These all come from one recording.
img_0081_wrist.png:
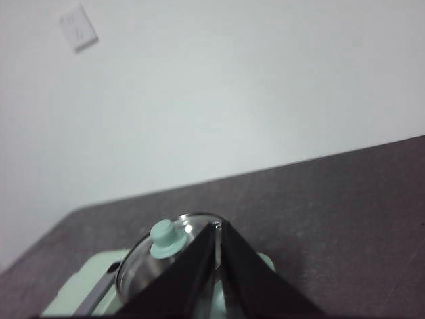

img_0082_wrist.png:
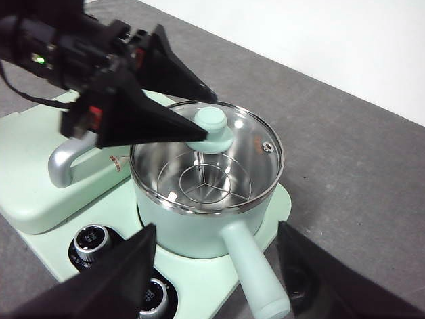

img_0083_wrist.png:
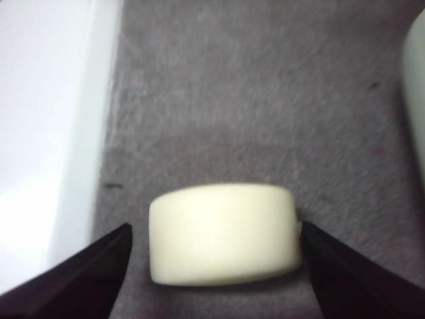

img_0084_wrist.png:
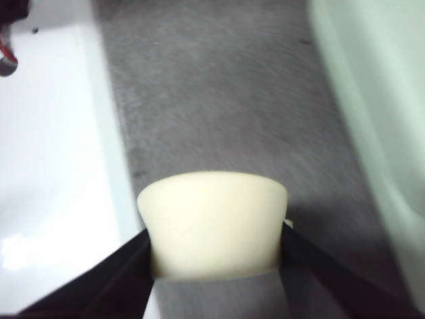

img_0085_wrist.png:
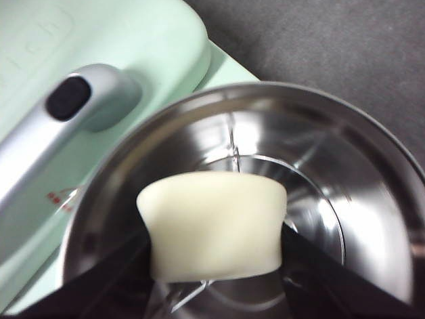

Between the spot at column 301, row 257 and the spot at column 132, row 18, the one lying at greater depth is the spot at column 132, row 18.
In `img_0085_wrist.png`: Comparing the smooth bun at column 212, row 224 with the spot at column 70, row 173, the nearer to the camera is the smooth bun at column 212, row 224.
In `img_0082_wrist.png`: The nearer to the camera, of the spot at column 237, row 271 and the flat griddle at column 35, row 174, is the spot at column 237, row 271.
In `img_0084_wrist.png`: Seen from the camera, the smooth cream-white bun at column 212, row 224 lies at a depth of 9.2 cm.
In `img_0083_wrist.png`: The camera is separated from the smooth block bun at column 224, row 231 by 10.8 cm.
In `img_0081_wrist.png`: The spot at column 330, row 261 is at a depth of 46.8 cm.
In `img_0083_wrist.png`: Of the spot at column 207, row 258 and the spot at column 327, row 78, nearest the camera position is the spot at column 207, row 258.
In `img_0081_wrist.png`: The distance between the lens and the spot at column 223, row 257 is 10.8 cm.
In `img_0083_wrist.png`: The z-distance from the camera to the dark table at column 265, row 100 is 17.3 cm.
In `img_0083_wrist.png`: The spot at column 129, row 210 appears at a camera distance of 15.0 cm.
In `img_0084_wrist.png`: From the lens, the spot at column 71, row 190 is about 22.4 cm away.
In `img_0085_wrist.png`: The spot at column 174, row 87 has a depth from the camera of 18.4 cm.
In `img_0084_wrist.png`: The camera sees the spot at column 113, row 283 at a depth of 8.0 cm.
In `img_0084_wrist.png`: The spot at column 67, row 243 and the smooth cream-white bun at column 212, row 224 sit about 16.3 cm from each other.
